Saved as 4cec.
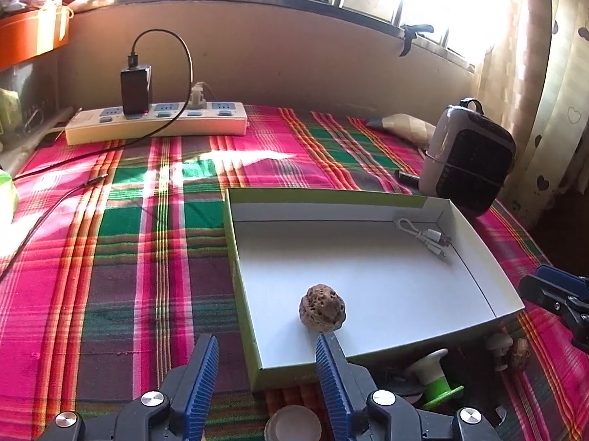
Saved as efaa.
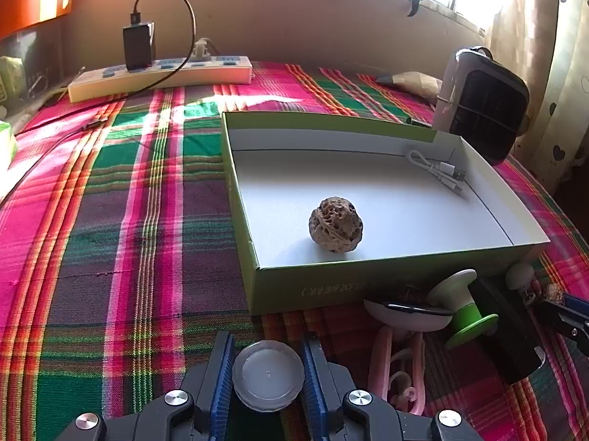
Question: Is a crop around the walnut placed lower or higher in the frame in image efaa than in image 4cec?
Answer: higher

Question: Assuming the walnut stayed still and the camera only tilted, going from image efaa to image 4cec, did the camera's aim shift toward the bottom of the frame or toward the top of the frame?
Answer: toward the top of the frame

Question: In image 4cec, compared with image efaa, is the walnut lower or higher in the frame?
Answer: lower

